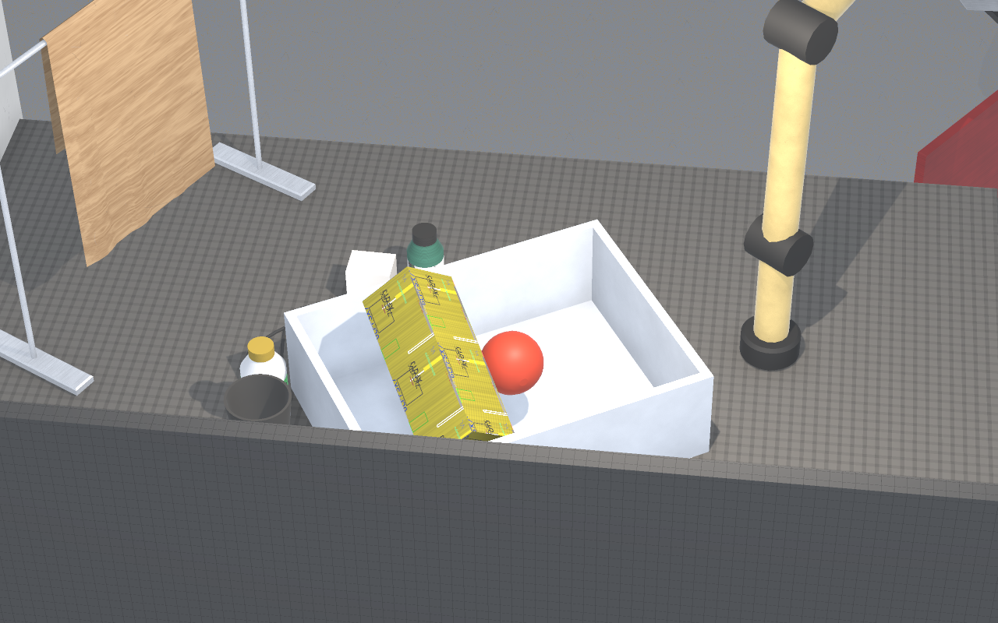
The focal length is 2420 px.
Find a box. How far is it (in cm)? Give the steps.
Pixel: (435, 358)
Edges: (391, 377), (477, 342)
Size in the image = √((477 − 391)² + (377 − 342)²) = 93 px
Actual size ≈ 10.4 cm
Distance = focal length × actual size / size in the image = 2420 × 10.4 / 93 = 270.6 cm
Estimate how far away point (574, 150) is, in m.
4.606
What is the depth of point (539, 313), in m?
2.941
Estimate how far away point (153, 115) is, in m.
2.889
